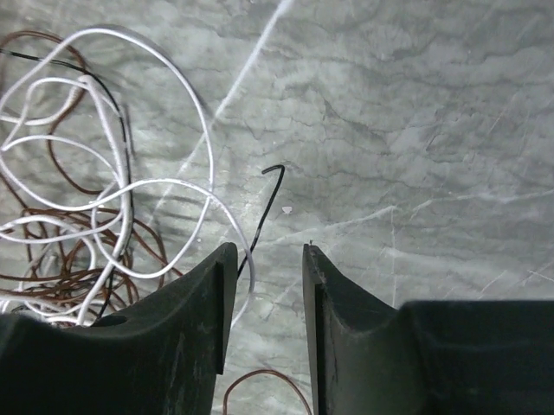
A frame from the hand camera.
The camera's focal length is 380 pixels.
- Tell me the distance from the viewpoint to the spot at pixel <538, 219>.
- It's 0.149 m away.
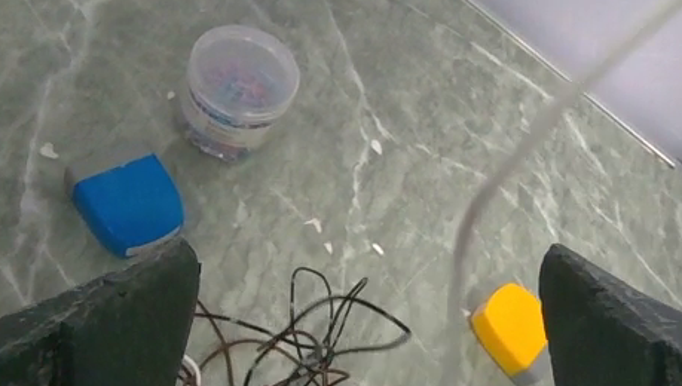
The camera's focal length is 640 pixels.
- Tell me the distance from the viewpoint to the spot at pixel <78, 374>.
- It's 0.096 m away.
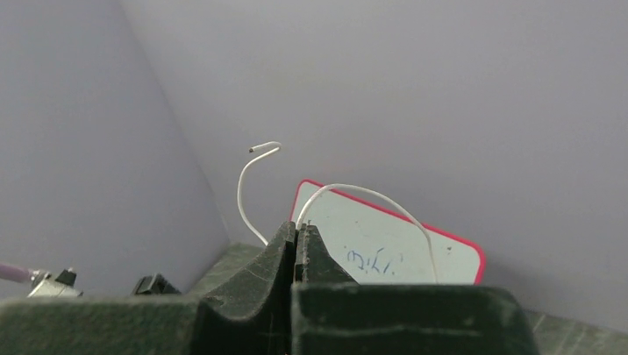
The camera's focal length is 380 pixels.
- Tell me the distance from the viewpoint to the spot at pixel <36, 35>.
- It's 0.682 m away.
